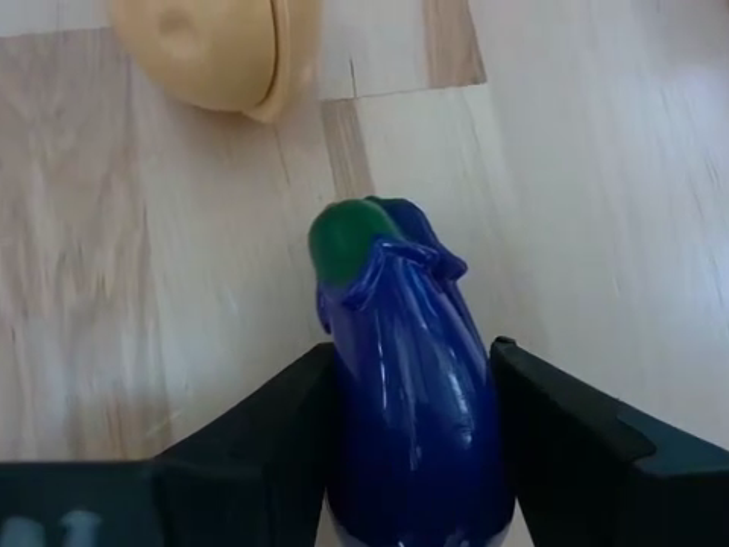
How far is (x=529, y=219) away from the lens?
0.117 meters

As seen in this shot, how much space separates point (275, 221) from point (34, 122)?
0.194 ft

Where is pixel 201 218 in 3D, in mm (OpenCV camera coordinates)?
(-37, -12, 111)

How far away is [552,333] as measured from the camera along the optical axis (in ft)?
0.372

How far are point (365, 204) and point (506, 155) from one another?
0.147 ft

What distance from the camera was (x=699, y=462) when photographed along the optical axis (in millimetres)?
56

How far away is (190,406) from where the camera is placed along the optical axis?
0.104 metres

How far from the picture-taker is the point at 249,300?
0.356 feet

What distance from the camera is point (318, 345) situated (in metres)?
0.105

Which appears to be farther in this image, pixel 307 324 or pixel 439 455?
pixel 307 324

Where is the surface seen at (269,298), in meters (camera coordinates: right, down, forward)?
(-0.021, 0.006, 0.109)

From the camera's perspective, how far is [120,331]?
0.105 metres

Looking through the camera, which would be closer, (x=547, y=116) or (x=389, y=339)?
(x=389, y=339)

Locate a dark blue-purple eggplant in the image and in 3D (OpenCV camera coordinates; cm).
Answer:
(407,386), at (0.7, 1.8, 7.9)

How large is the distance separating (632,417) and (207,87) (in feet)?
0.304

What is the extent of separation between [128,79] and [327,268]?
0.069m

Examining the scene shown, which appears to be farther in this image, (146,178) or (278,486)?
(146,178)

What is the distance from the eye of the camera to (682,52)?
12.8cm
